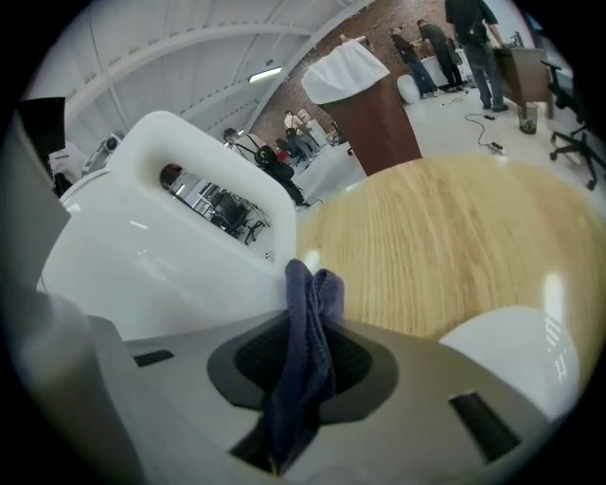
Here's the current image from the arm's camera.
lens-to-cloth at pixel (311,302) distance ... 3.8 in
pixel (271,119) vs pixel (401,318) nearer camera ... Pixel (401,318)
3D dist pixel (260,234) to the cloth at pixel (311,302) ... 118.2 in
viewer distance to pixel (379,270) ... 5.6 in
